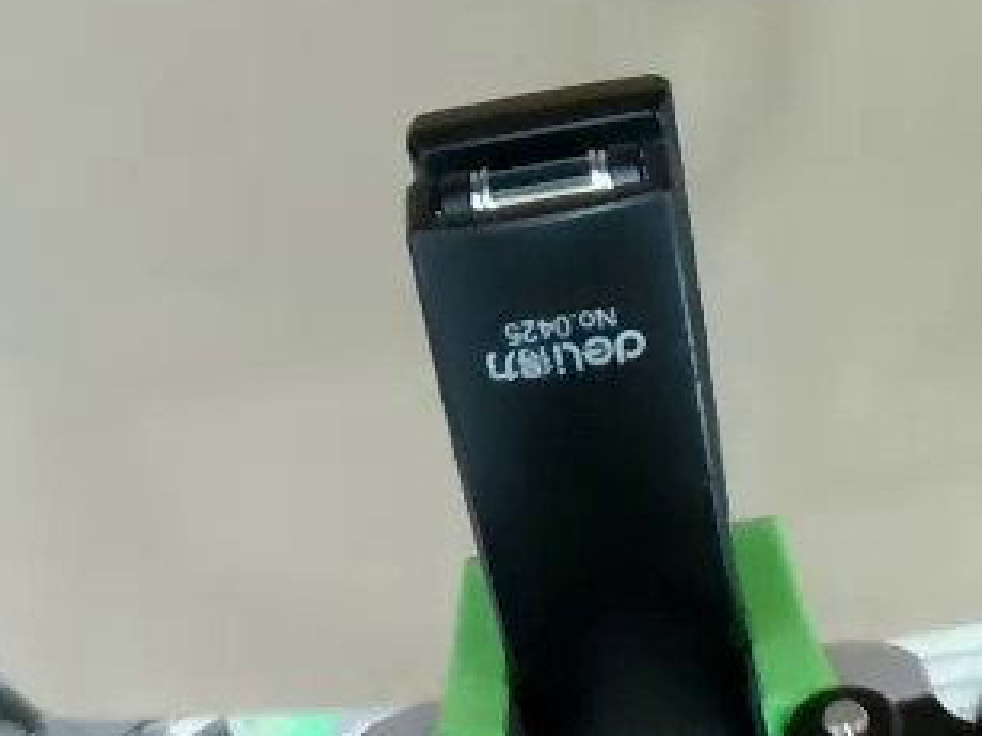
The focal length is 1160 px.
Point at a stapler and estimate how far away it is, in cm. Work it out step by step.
Pixel: (574, 420)
Endpoints: (476, 552), (728, 510)
Apparent span = √((728 − 476)² + (552 − 510)²) = 255 px
Physical span ≈ 2.7 cm
Depth = focal length × physical span / apparent span = 1160 × 2.7 / 255 = 12.3 cm
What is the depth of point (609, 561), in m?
0.12
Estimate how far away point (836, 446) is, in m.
0.42
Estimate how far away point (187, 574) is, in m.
0.43
